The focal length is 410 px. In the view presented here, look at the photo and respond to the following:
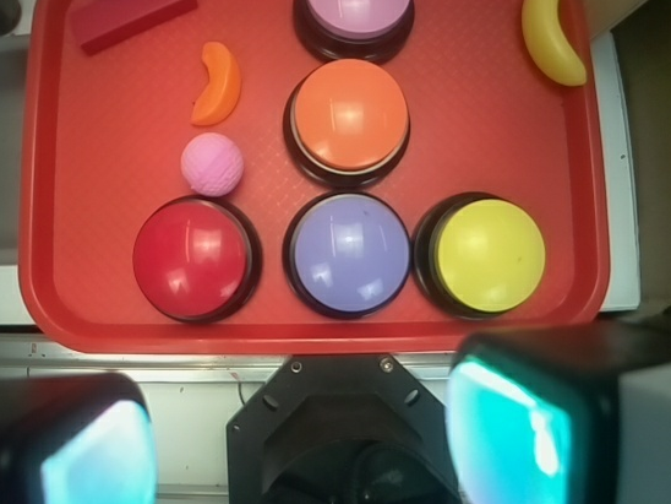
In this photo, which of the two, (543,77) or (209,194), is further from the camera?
(543,77)

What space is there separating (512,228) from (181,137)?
0.231m

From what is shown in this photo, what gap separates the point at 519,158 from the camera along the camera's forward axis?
298 mm

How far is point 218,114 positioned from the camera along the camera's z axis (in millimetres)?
271

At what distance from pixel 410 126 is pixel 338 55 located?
0.228 feet

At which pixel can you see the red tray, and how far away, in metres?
(64,283), 0.268 metres

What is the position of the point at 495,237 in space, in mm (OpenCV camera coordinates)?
(99, -9, 255)

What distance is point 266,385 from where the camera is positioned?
265 mm

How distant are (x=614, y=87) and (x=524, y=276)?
0.186 m

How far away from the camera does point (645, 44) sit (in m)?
0.289

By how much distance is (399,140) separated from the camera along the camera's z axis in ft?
0.846

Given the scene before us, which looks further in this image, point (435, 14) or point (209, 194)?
point (435, 14)

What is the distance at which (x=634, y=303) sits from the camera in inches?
12.04

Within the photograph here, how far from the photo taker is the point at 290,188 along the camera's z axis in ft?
0.926

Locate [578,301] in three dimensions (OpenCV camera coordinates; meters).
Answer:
(0.173, 0.035, 0.291)

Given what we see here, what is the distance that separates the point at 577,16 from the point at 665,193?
0.471ft

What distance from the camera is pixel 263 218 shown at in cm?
28.0

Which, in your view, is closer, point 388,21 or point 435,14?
point 388,21
